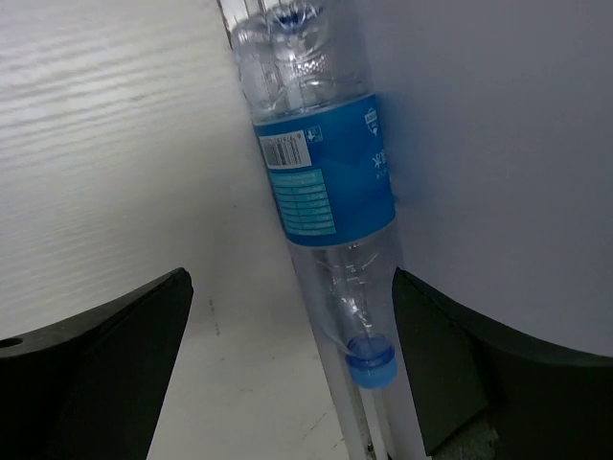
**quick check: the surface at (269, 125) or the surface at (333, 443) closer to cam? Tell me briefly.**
The surface at (269, 125).

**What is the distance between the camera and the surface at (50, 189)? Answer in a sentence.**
That's 0.176 m.

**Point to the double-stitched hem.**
I can't tell, because I don't see any double-stitched hem.

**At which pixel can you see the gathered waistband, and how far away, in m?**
I don't see the gathered waistband anywhere in the frame.

